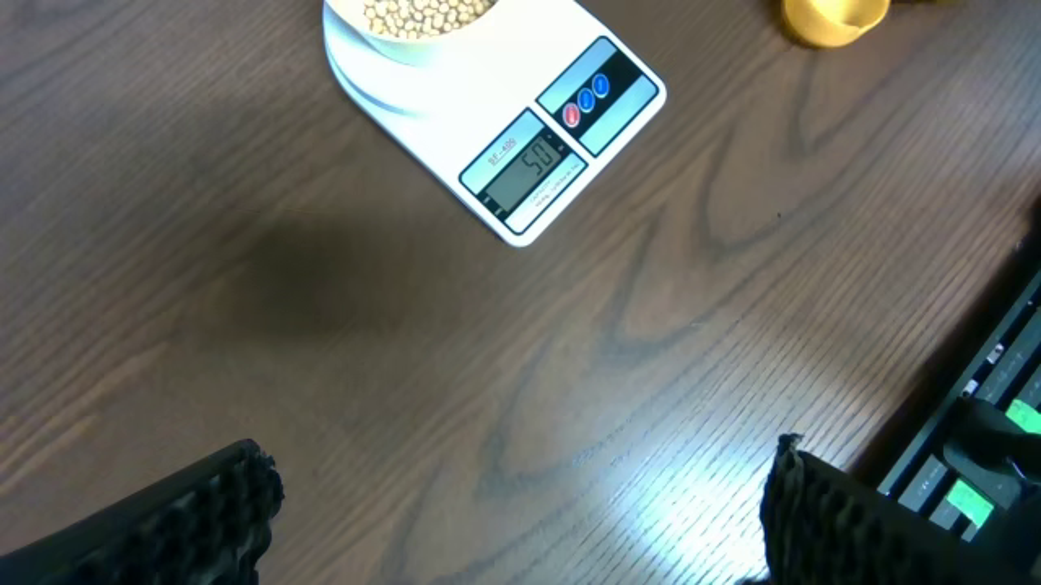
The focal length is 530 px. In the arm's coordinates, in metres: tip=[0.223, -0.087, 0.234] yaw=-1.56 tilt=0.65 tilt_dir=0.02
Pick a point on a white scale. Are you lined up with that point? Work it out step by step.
White scale: at (514, 116)
Spot straight below the gripper: (524, 420)
Gap right in the image ≈ -0.008 m
Gap up in the image ≈ 0.193 m
Image right, in the arm's axes = (cos(yaw), sin(yaw)) = (cos(-1.56), sin(-1.56)) = (0.011, -1.000)
Image up, in the arm's axes = (-sin(yaw), cos(yaw)) = (1.000, 0.011)
Move = gap right × image right + gap up × image up = -0.008 × (0.011, -1.000) + 0.193 × (1.000, 0.011) = (0.193, 0.010) m
New position = tip + move = (0.223, -0.087) + (0.193, 0.010) = (0.416, -0.077) m
Length of the move = √(0.193² + 0.010²) = 0.193 m
Lined up (within 0.02 m)? 0.193 ≥ 0.02, so no
